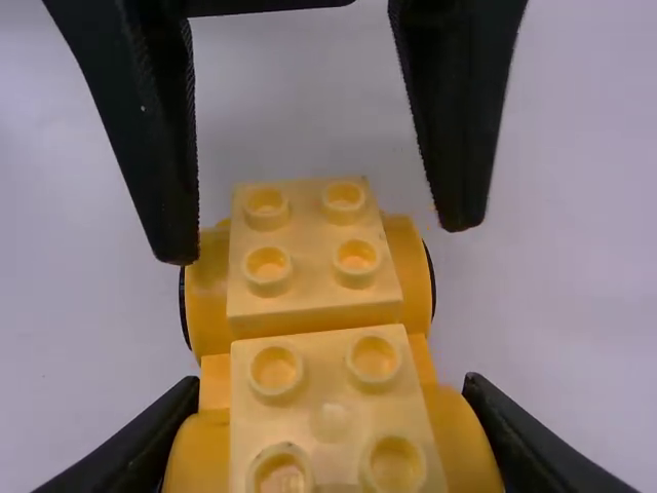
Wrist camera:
How big is the gap between the gripper tips and the small orange-yellow plastic block at (330, 416)?
A: 0.034 m B: 0.021 m
Answer: A
